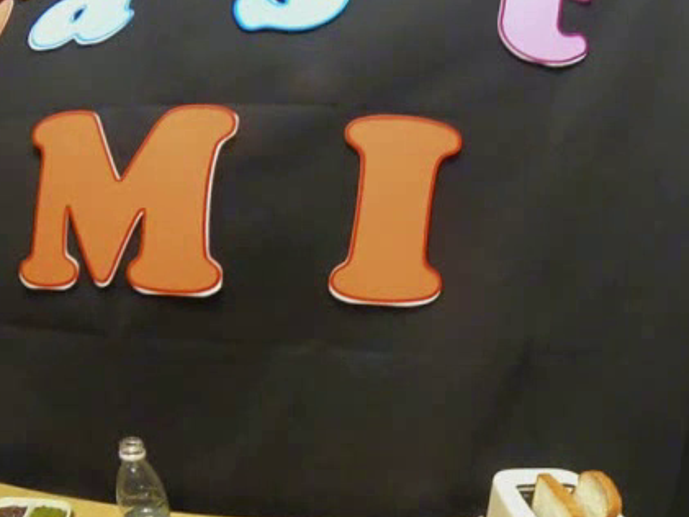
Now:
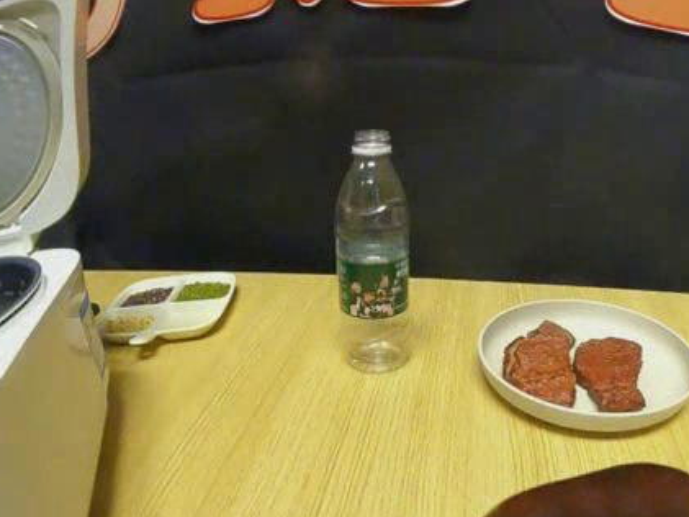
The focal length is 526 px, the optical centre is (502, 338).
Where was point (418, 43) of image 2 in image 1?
[184, 327]
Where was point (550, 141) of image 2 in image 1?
[292, 405]
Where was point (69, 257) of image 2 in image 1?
out of view
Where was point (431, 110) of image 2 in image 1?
[199, 381]
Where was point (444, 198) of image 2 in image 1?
[217, 450]
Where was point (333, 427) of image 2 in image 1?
out of view
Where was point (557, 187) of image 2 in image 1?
[302, 441]
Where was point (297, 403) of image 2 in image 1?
out of view
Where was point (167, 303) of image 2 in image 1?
out of view
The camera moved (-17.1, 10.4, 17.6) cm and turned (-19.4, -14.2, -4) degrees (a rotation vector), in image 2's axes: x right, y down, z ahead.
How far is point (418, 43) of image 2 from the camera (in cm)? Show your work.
Same point in image 1: (184, 327)
Lens distortion: too large to triangulate
Depth ~ 50.5 cm
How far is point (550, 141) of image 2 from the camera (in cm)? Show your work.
Same point in image 1: (292, 405)
Lens distortion: too large to triangulate
Depth ~ 57.4 cm
